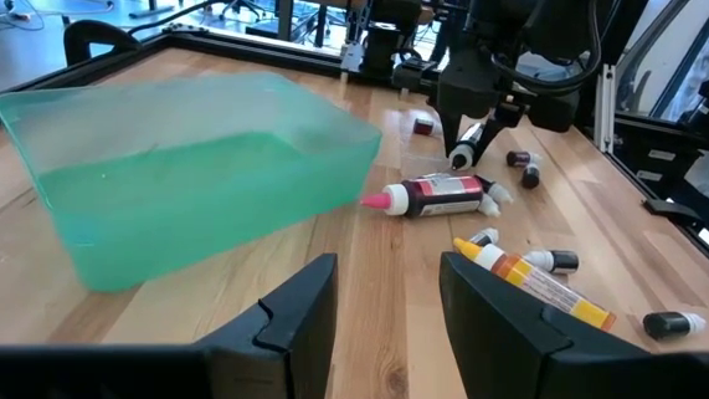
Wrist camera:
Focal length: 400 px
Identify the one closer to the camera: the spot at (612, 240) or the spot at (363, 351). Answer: the spot at (363, 351)
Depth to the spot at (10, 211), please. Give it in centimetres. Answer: 29.9 centimetres
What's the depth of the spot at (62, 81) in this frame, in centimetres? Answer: 47.7 centimetres
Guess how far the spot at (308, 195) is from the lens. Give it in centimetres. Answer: 33.7 centimetres
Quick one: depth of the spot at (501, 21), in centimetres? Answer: 35.6 centimetres
